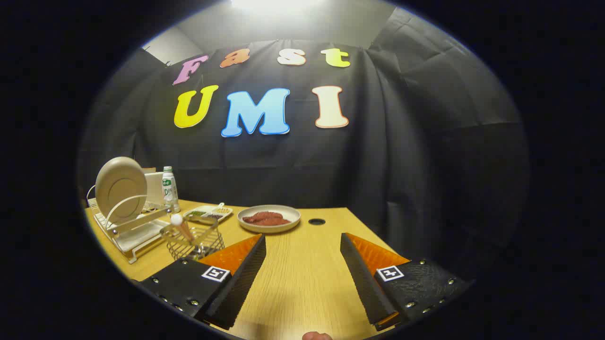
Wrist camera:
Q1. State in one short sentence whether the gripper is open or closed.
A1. The gripper is open.

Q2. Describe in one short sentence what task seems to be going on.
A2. The gripper seems to be working at a table set with kitchen items, possibly to pick something up.

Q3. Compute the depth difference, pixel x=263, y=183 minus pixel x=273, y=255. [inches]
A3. Close to 16.7 inches.

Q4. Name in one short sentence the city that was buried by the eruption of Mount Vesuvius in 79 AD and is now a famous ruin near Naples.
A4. The city was Pompeii.

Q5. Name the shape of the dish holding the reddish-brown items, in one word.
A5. Round

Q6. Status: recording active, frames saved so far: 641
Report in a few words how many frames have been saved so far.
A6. 641 frames

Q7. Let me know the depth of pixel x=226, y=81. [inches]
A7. The camera is 25.7 inches from pixel x=226, y=81.

